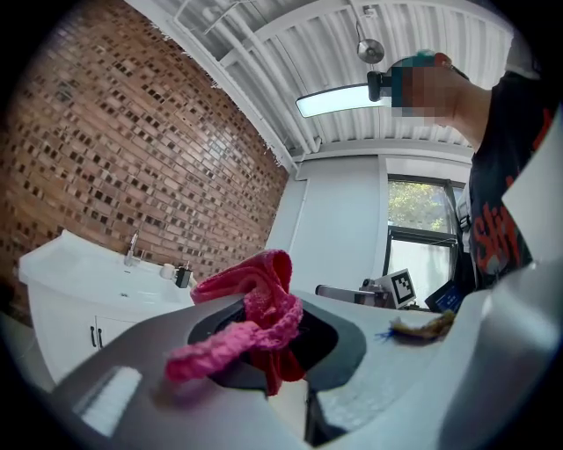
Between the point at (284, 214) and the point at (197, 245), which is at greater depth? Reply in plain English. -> My answer is the point at (284, 214).
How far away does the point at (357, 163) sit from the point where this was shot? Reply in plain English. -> I'd say 1.5 m.
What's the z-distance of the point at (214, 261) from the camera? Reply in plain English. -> The camera is 1.2 m from the point at (214, 261).
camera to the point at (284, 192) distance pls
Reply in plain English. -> Depth: 2.0 m.
